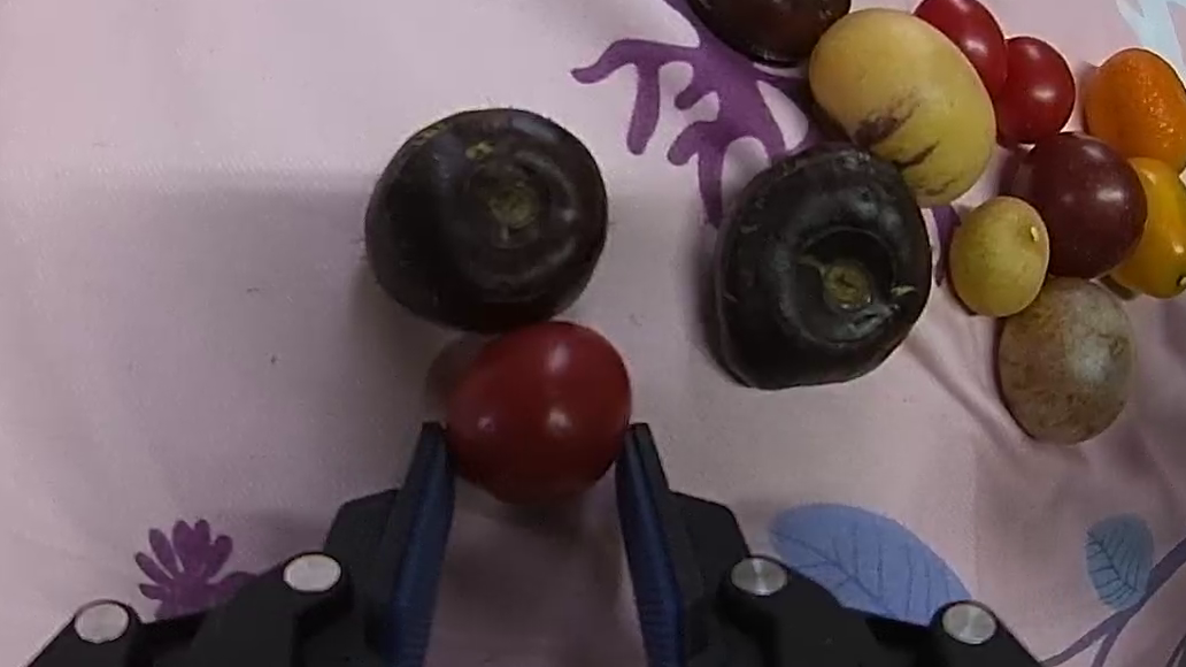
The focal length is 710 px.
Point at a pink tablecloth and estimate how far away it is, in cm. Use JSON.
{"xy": [74, 166], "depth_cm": 12.5}
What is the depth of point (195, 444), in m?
0.118
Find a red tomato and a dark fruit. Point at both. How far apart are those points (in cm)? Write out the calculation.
Red tomato: pixel (538, 413), depth ~ 10.9 cm
Dark fruit: pixel (484, 220), depth ~ 12.0 cm
Gap across the image ~ 3.2 cm
Depth gap = 12.0 - 10.9 = 1.1 cm
Straight-line distance = sqrt(gap across the image**2 + depth gap**2) = sqrt(3.2**2 + 1.1**2) = 3.4 cm
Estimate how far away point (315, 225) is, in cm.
13.2
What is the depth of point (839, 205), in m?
0.121
